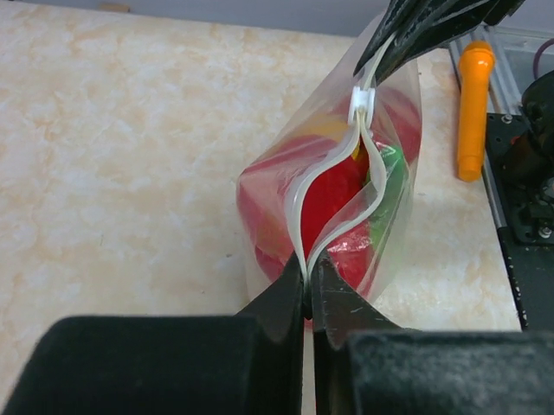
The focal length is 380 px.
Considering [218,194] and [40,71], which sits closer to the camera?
[218,194]

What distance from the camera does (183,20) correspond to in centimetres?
57.6

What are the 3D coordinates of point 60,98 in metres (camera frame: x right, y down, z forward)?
(-0.266, -0.134, 0.484)

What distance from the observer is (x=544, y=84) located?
1.161ft

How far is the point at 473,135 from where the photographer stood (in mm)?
450

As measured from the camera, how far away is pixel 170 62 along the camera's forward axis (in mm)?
527

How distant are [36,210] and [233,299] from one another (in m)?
0.226

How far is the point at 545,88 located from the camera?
0.351 m

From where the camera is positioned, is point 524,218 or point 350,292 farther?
point 524,218

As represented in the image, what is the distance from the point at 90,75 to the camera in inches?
19.98

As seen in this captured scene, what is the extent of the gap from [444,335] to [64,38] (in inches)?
25.32

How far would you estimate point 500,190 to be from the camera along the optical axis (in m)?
0.434

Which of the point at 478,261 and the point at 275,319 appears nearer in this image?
the point at 275,319

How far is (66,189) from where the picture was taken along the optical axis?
1.378 ft

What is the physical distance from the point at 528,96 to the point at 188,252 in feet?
1.276

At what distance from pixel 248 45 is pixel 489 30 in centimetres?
41.0

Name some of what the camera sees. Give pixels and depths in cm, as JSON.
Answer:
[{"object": "white slider", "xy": [361, 99], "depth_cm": 16.7}]

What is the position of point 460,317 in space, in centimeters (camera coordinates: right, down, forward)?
(18.6, 11.2, 36.2)
